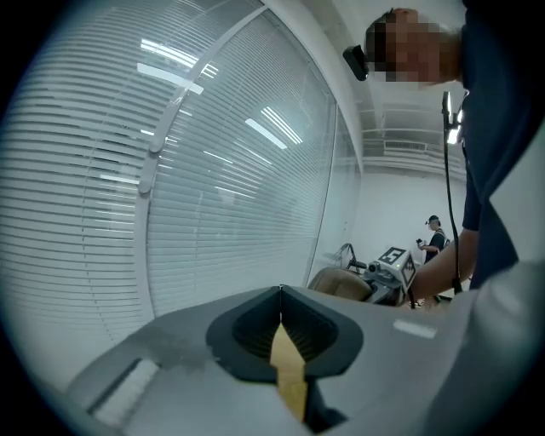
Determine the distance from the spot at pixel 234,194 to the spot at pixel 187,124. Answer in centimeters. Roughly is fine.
27 cm
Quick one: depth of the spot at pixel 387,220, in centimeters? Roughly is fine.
244 cm
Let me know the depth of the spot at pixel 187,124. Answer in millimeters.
275 mm
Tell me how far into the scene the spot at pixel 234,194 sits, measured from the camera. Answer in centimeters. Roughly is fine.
45 cm
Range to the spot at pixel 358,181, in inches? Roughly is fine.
92 in
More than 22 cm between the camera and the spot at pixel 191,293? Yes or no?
yes
